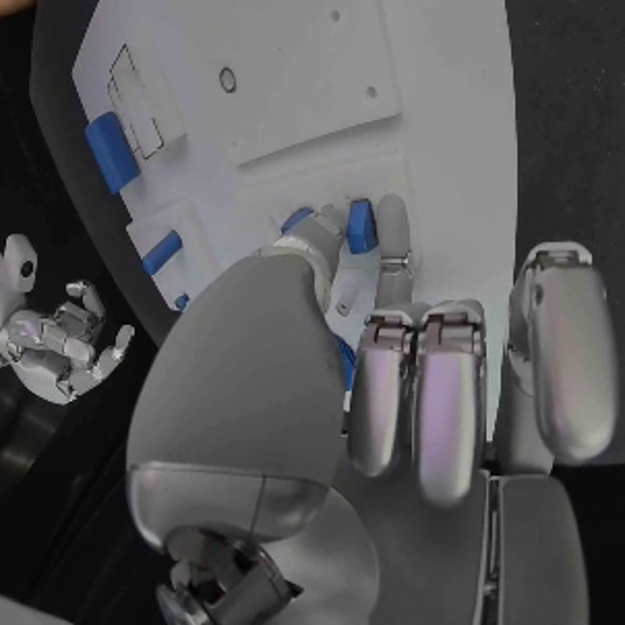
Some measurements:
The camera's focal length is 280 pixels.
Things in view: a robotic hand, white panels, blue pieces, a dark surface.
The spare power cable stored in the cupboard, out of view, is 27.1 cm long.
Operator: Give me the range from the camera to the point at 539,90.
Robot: 0.069 metres
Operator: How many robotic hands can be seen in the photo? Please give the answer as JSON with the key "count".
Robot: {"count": 2}
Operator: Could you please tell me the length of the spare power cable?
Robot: It is 27.1 cm.
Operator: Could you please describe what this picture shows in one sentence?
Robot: A large grey robotic hand reaches over a white surface holding pale panels and several coloured pieces, with another robotic hand at the left.
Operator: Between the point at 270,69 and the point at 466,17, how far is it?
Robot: 0.090 metres
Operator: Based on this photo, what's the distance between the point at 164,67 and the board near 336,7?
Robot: 0.132 metres
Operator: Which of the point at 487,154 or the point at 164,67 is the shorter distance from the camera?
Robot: the point at 487,154
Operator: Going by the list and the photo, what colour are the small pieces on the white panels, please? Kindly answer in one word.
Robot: Blue
